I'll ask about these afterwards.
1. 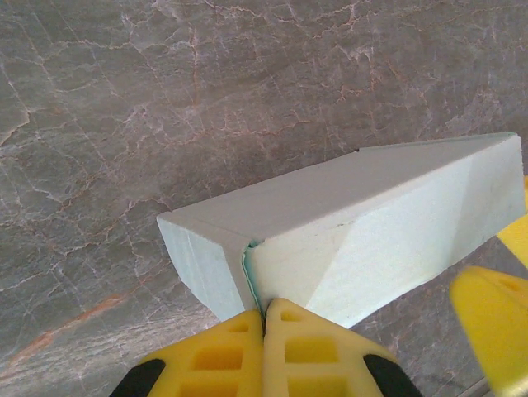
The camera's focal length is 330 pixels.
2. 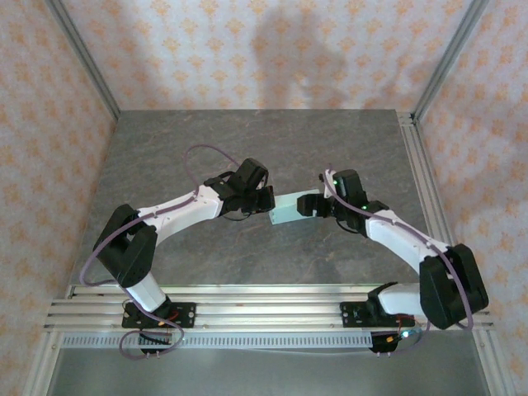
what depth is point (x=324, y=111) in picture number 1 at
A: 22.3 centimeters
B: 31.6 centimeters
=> A
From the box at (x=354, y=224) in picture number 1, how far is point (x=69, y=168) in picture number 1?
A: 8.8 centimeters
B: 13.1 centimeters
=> B
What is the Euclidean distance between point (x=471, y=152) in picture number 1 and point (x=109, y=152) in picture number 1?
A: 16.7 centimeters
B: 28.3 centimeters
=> A
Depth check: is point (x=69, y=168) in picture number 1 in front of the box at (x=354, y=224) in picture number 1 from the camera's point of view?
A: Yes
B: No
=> B
